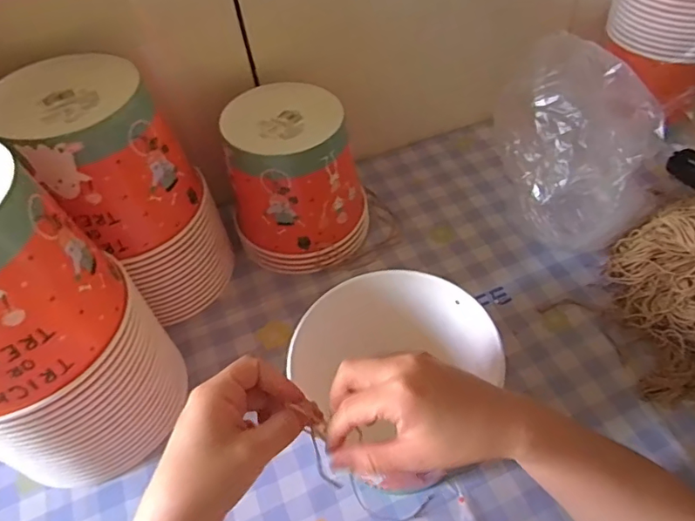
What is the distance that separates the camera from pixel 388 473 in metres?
0.297

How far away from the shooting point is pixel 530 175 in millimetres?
541

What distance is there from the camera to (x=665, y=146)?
2.310 feet

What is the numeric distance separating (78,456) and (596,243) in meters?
0.555

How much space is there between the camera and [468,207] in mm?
660

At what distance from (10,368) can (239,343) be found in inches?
9.28

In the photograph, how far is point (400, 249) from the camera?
628 millimetres

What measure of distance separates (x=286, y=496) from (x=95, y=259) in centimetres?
25.8

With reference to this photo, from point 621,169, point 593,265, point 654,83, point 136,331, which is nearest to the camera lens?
point 136,331

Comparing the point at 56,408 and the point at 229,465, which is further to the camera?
the point at 56,408

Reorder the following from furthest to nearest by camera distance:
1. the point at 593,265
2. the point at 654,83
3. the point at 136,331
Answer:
the point at 654,83
the point at 593,265
the point at 136,331

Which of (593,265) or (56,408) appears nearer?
(56,408)

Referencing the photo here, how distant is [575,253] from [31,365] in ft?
1.745

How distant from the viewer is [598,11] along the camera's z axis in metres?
0.678

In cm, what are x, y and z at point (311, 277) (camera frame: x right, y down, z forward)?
(-4.1, 2.0, 61.8)

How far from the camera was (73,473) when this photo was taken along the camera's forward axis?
463 mm

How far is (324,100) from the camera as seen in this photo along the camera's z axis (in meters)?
0.571

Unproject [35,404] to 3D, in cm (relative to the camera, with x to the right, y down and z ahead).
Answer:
(-22.2, 10.3, 38.9)

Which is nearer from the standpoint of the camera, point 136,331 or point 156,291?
point 136,331

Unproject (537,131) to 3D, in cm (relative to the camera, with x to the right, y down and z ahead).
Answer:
(20.3, -13.7, 53.3)

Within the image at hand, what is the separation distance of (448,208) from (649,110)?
254 mm

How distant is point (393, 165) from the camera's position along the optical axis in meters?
0.723

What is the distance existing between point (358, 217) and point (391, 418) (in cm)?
34.7
